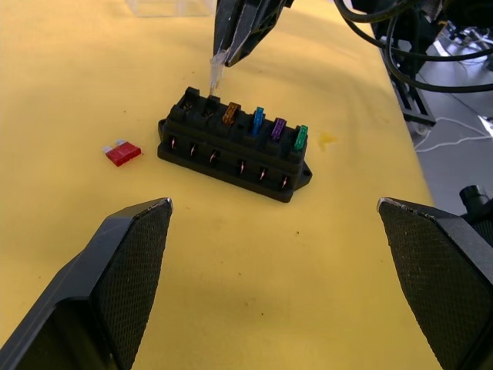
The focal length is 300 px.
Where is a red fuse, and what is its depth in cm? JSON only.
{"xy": [124, 152], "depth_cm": 20.0}
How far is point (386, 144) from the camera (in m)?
0.270
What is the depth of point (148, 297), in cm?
8.1
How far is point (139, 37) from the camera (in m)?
0.307
